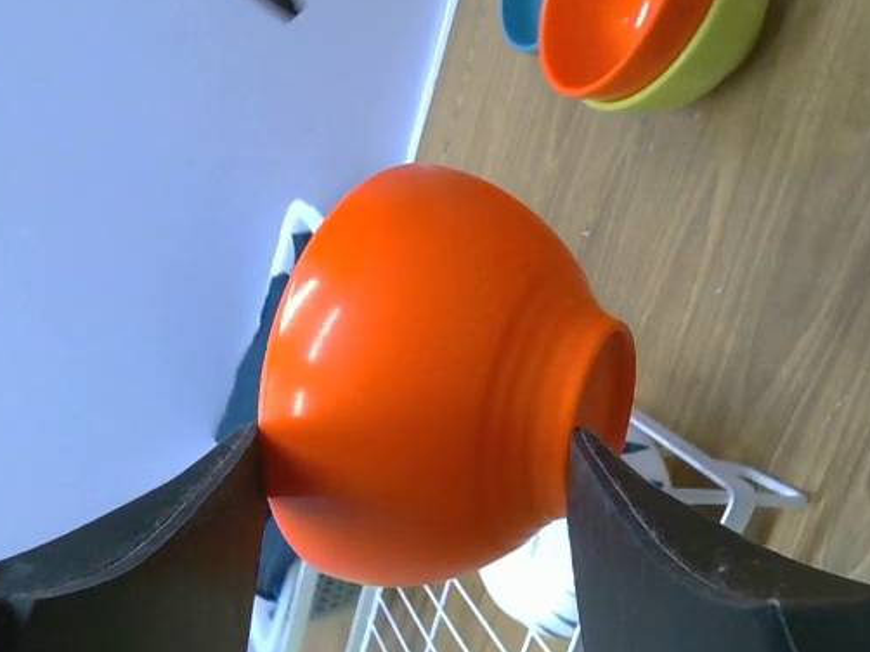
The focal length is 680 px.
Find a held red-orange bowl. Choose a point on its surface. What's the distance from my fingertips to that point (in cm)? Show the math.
Where the fingertips would meet: at (422, 444), depth ~ 14.9 cm
Held red-orange bowl: at (430, 377), depth ~ 13.3 cm
Ahead = object depth - fingertip depth = 13.3 - 14.9 = -1.6 cm
Right of the fingertips ~ 0.2 cm
Down from the fingertips ~ -1.5 cm
Straight-line distance = sqrt(ahead**2 + right**2 + down**2) = sqrt((-1.6)**2 + 0.2**2 + (-1.5)**2) = 2.2 cm
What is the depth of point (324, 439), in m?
0.133
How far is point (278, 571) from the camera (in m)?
0.529
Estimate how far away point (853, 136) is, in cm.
28.2
